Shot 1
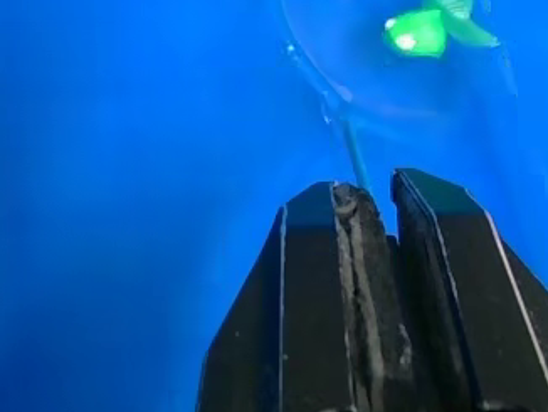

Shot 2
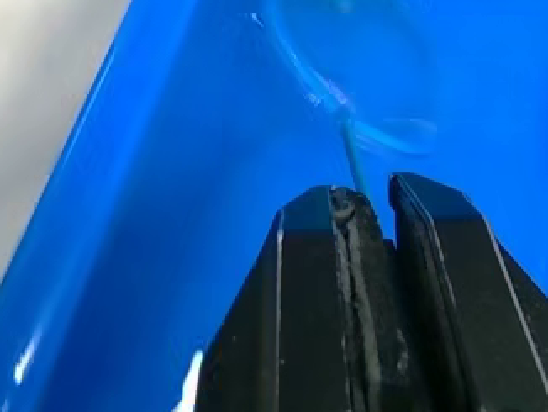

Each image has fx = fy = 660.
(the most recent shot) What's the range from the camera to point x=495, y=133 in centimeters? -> 21.8 cm.
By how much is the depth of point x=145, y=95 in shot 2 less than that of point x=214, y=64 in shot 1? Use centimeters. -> 4.4 cm.
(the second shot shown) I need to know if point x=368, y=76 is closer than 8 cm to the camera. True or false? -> False.
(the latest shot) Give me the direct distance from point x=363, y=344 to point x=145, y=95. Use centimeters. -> 7.5 cm.
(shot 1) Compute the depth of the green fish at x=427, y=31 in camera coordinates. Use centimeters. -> 18.5 cm.
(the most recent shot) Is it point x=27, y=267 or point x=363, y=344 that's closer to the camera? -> Point x=363, y=344.
